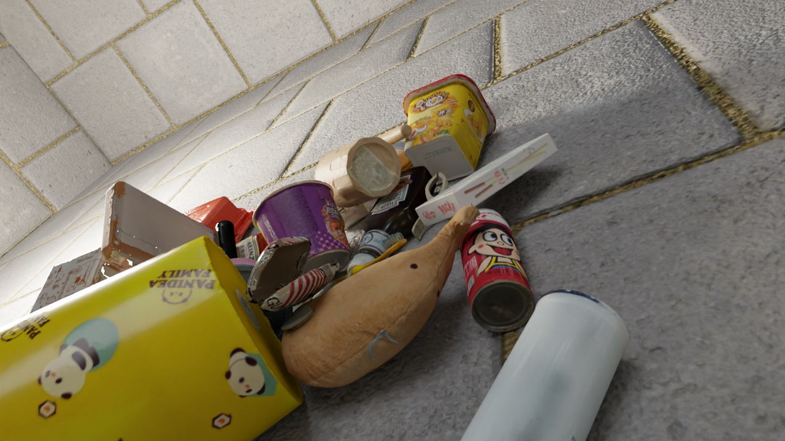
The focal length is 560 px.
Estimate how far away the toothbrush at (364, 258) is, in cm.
62.5
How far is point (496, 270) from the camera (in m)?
0.494
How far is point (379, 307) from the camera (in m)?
0.478
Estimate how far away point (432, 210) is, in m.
0.686
